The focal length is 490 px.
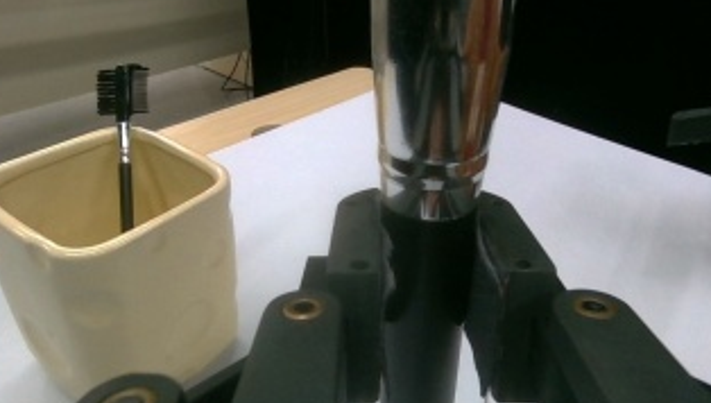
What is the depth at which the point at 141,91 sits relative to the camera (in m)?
0.243

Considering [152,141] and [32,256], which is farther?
[152,141]

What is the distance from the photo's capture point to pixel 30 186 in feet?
0.722

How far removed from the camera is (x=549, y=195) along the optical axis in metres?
0.439

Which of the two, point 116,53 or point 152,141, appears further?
point 116,53

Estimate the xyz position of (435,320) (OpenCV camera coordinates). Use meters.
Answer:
(0.015, 0.022, 0.091)

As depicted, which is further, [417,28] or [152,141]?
[152,141]

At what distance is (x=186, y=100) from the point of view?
189.7 cm

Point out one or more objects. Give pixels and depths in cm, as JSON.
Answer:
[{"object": "small brow comb brush", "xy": [123, 118], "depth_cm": 24.0}]

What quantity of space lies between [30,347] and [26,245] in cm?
8.4

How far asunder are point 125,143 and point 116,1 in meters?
1.399

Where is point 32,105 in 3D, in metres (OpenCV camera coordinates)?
(-0.867, -0.259, 1.348)

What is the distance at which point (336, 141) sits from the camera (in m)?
0.484

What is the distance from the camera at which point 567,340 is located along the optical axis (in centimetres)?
6.2

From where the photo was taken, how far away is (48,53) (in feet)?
4.347

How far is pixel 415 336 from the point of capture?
0.303ft

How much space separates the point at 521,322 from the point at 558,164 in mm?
457

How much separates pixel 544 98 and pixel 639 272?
748 millimetres
